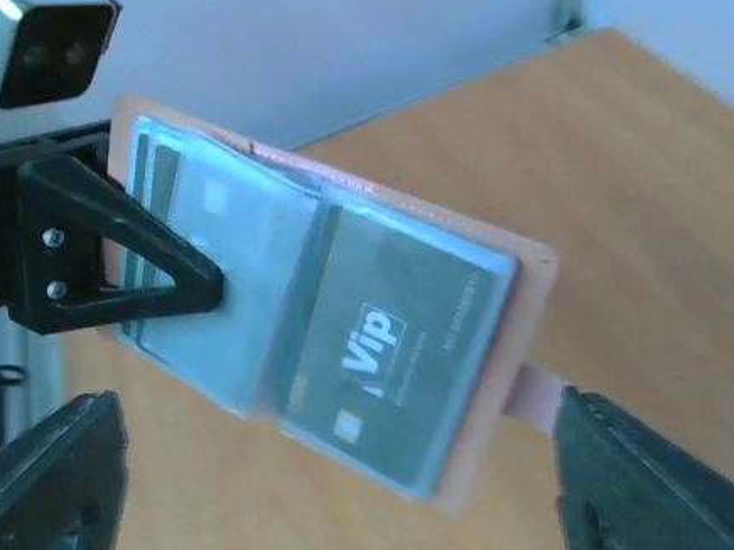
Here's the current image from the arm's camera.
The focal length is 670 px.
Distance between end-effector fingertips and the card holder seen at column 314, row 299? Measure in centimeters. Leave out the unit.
12.4
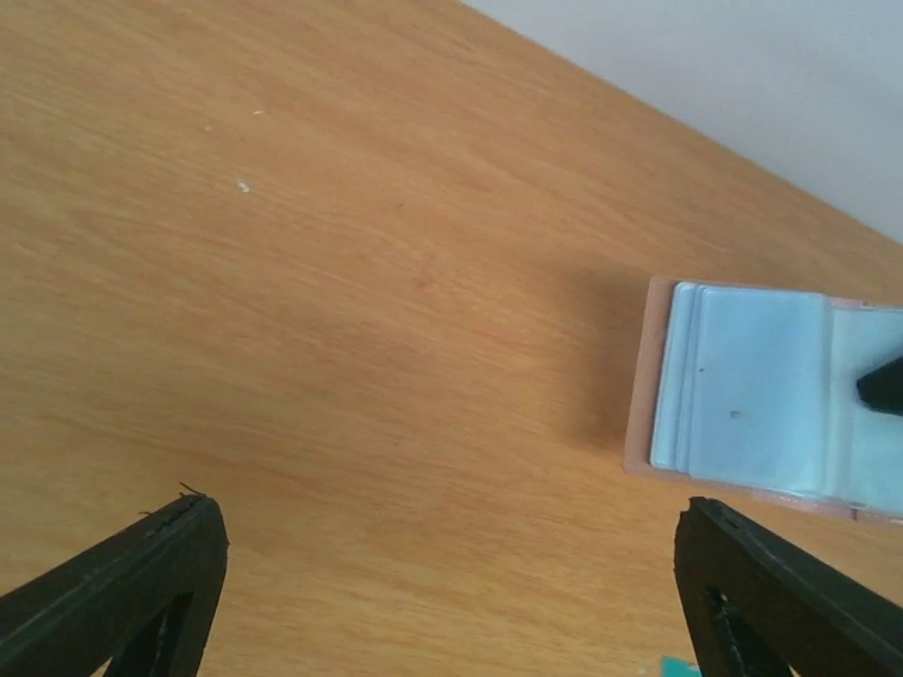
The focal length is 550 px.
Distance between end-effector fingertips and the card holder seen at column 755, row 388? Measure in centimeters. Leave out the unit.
21.3
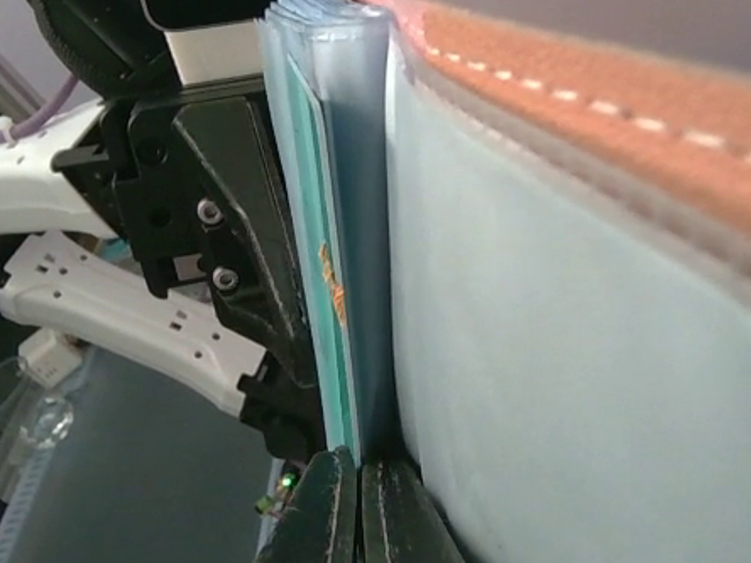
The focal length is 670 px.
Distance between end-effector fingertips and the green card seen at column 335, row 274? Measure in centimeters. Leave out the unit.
3.1
